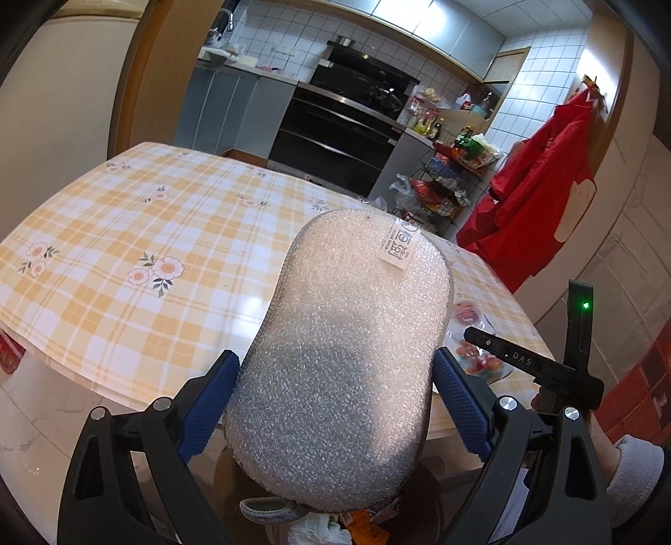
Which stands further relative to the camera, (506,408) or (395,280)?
(395,280)

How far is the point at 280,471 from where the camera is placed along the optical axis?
0.252ft

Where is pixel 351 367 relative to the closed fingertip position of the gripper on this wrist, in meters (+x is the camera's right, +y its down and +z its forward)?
(0.007, 0.001, -0.032)

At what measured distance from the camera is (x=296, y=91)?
5.101 ft

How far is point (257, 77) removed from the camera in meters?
1.432

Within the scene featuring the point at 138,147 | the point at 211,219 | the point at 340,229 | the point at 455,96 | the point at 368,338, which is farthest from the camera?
the point at 455,96

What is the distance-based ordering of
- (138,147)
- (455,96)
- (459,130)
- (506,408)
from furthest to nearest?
(455,96)
(459,130)
(138,147)
(506,408)

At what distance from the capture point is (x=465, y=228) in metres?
1.064

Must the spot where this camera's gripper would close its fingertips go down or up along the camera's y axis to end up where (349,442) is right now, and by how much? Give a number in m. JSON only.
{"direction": "down", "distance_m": 0.028}

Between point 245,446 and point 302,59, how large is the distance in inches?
107.02

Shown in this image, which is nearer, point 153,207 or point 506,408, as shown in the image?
point 506,408

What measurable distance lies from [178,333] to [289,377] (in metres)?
0.168

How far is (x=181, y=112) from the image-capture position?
86.0cm

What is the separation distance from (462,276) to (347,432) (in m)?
0.617

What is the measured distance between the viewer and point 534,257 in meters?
0.721

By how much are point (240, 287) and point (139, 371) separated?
150mm

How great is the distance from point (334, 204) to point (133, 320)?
490 millimetres

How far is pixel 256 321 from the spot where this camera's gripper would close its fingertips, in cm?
15.0

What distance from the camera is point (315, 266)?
120 millimetres

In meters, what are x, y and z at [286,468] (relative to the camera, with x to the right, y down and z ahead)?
(-0.018, 0.072, 0.077)

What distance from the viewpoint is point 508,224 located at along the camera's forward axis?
0.728 meters

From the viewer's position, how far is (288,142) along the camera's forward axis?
1.835 metres

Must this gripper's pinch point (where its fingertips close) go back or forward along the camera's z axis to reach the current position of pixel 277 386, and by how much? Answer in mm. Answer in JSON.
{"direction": "back", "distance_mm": 38}

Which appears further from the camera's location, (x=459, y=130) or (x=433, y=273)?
(x=459, y=130)

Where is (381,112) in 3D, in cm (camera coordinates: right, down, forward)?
(40.3, -138.9, 180.6)

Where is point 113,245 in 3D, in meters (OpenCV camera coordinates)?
(-0.271, -0.041, 0.230)

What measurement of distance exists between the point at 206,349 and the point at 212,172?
0.415m
